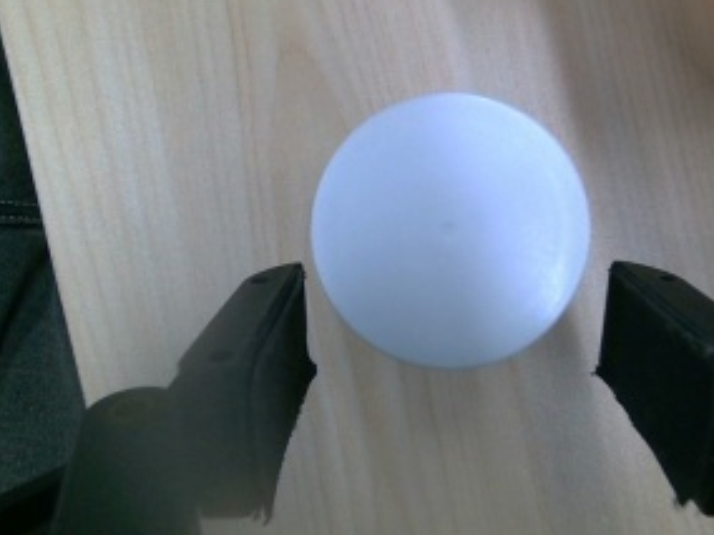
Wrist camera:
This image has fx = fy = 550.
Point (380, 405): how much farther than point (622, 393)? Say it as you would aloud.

Forty-eight millimetres.

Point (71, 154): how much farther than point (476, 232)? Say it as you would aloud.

Sixty-five millimetres.

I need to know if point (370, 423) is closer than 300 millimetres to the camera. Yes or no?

Yes.

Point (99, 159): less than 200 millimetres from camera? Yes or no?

Yes.

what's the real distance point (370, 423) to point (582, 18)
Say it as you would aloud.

One hundred eleven millimetres.

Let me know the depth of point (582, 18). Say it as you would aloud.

One hundred twenty-five millimetres.

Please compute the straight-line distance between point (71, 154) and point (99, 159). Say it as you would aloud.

Seven millimetres.

